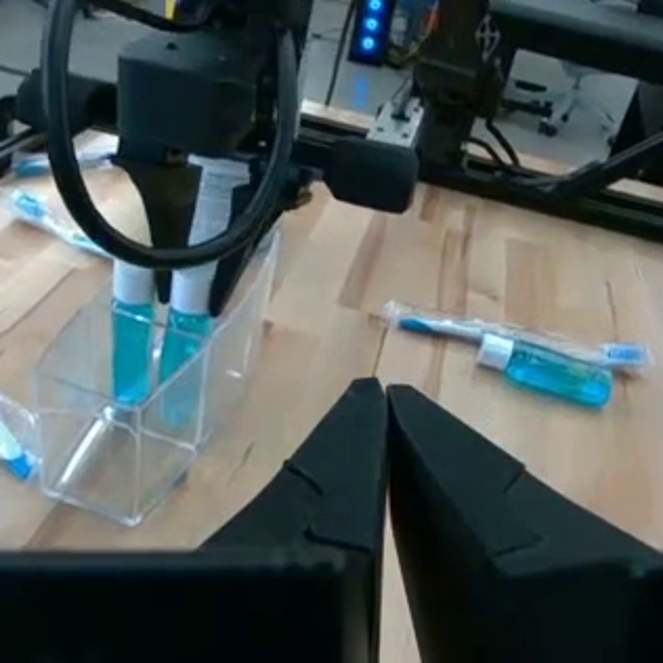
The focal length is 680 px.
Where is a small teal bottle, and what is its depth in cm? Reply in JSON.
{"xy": [538, 368], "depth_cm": 40.2}
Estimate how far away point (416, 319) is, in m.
0.43
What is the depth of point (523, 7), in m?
0.82
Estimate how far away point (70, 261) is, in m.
0.44
